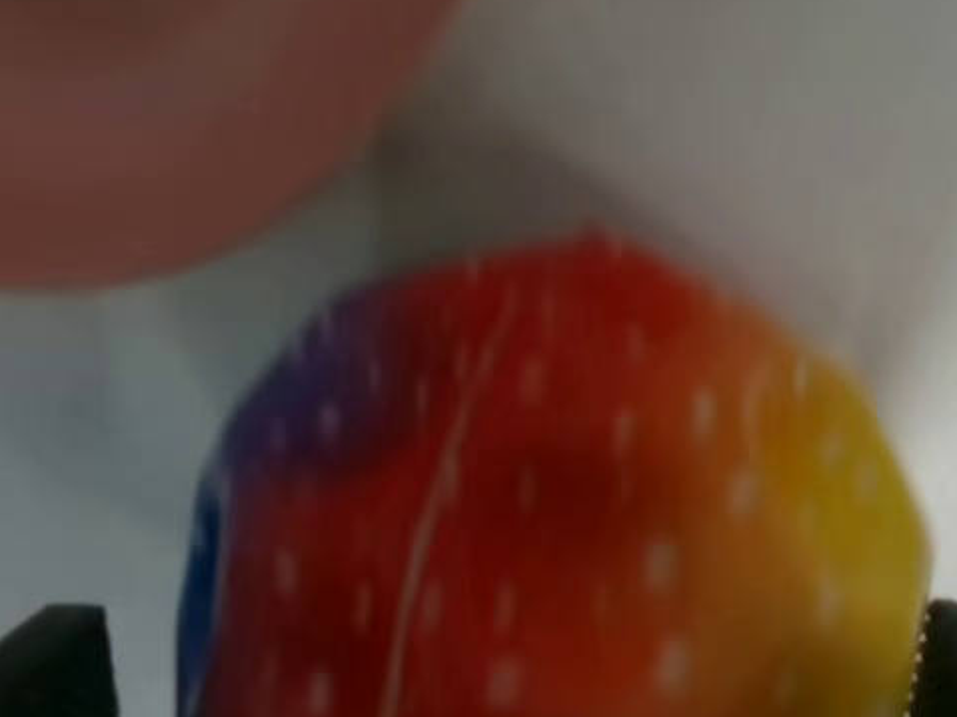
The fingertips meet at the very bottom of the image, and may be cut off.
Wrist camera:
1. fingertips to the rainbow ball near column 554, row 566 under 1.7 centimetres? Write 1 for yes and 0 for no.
0
